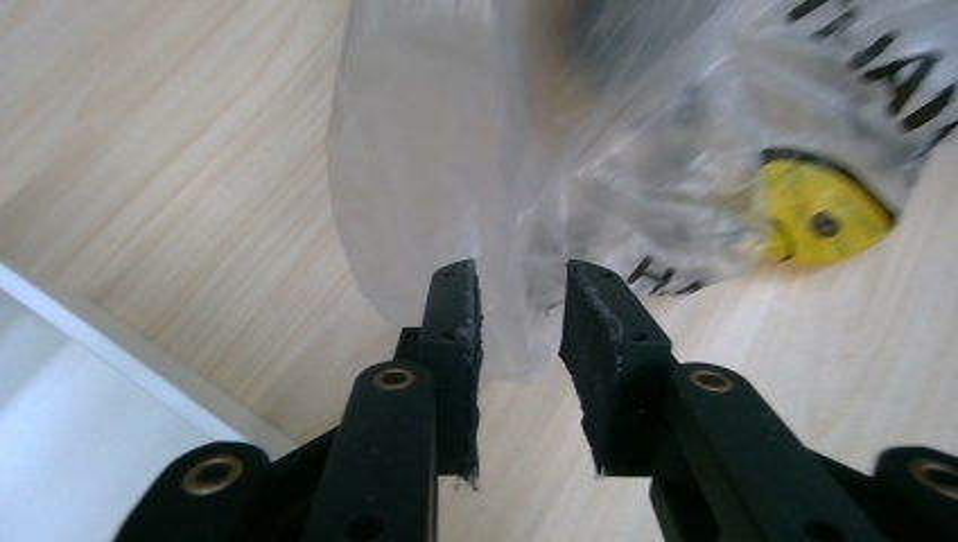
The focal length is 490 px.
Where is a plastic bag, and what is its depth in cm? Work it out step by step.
Pixel: (674, 141)
Edges: (331, 188), (909, 188)
Apparent size = 909 − 331 = 578 px
Real size ≈ 24.8 cm
Depth = focal length × real size ÷ apparent size = 490 × 24.8 ÷ 578 = 21.0 cm
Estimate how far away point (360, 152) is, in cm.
22.3
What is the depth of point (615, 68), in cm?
21.0
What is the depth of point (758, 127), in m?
0.203
